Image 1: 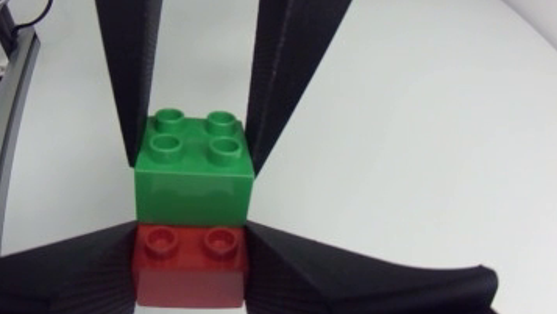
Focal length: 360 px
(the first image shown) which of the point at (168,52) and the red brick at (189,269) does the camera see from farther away the point at (168,52)
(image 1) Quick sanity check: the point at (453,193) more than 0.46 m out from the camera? no
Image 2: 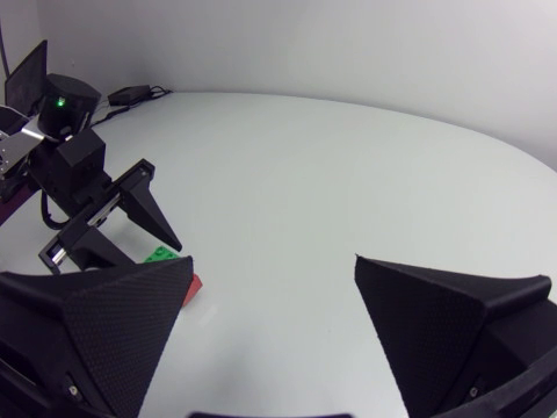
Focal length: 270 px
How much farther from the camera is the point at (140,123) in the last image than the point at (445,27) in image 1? 0.24 m
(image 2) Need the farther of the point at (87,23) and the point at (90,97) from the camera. the point at (87,23)
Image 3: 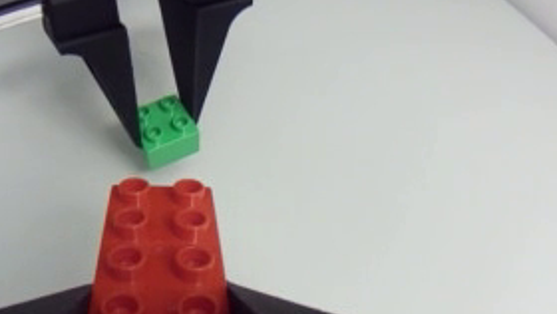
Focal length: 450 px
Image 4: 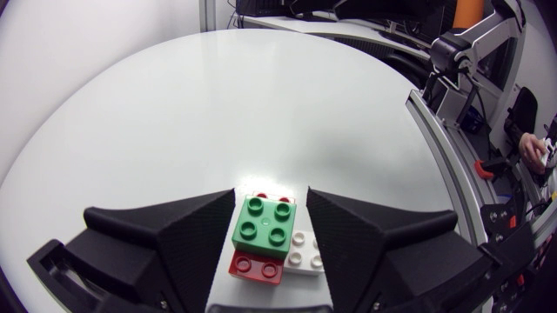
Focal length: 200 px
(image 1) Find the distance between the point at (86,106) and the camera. 0.33 m
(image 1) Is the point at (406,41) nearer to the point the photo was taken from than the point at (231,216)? no
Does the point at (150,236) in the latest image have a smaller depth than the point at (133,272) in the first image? yes
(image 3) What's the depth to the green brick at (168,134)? 0.24 m
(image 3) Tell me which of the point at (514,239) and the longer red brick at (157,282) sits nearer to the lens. the longer red brick at (157,282)
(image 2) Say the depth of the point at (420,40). 0.48 m
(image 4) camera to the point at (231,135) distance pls 0.24 m
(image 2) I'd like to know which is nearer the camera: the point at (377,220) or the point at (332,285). the point at (332,285)
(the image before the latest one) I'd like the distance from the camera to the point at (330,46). 0.40 m
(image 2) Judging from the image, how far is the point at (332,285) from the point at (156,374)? 0.20 m
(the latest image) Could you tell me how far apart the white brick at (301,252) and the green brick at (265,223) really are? 0.04 m
